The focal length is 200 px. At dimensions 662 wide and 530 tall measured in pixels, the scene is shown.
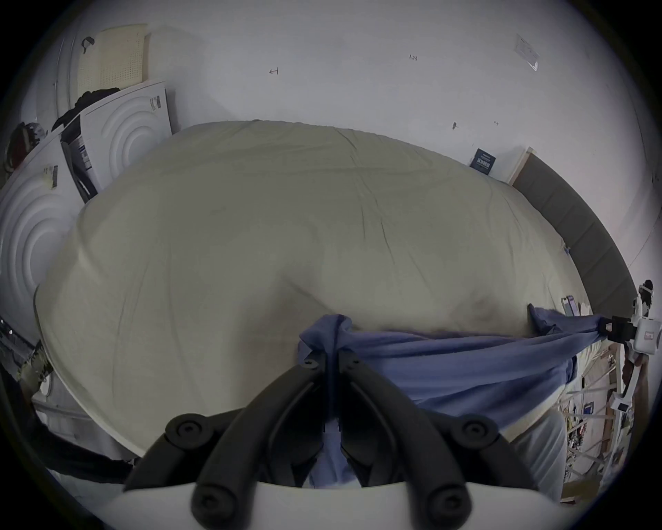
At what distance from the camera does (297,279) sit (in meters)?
0.248

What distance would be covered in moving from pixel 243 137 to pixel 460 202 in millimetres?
729

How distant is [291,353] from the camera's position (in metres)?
0.194

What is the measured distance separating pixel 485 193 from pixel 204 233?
2.978 ft

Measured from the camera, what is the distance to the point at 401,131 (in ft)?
2.788

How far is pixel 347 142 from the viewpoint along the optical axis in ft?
1.981

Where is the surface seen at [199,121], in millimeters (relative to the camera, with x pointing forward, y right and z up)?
(771, -780, 852)

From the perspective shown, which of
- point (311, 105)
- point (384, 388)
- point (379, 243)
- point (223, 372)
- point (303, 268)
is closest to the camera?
point (384, 388)

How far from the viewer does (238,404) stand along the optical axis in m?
0.152

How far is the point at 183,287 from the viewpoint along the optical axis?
213 mm

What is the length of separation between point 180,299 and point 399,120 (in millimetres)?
1145

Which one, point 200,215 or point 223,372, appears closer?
point 223,372

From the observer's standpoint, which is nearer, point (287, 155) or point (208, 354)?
point (208, 354)

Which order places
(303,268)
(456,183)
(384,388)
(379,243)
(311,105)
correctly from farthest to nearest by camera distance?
(311,105), (456,183), (379,243), (303,268), (384,388)

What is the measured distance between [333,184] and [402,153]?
0.445 metres

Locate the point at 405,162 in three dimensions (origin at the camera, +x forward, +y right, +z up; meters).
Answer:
(0.564, 0.247, 0.343)

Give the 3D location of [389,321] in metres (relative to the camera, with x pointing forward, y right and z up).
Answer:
(0.232, 0.072, -0.070)

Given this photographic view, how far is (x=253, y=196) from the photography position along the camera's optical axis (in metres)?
0.336

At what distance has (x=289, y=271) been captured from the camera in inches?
9.98

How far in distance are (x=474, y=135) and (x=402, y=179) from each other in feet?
2.982

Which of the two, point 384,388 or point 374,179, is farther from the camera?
point 374,179

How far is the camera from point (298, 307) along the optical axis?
0.226m

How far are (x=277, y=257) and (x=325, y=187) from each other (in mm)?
202
